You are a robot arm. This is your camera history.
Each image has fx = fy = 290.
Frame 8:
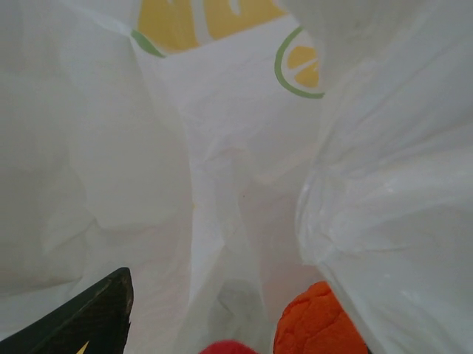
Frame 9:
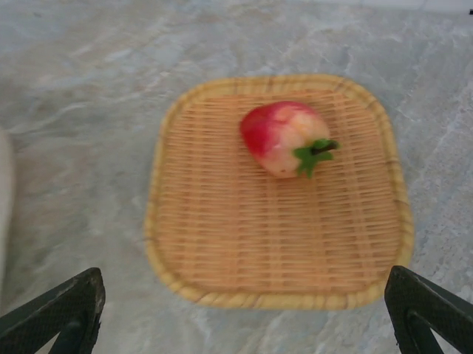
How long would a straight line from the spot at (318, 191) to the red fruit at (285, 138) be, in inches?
Approximately 2.3 inches
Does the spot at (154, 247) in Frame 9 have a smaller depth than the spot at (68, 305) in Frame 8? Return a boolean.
False
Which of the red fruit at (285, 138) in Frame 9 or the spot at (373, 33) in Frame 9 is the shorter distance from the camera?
The red fruit at (285, 138) in Frame 9
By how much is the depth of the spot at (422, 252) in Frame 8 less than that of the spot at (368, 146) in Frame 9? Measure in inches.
3.3 inches
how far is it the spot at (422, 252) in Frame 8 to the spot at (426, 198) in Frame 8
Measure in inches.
Approximately 1.2 inches
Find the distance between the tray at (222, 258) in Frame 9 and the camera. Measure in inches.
Approximately 8.5 inches
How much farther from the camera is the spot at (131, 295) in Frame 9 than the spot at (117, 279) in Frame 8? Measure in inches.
5.6 inches
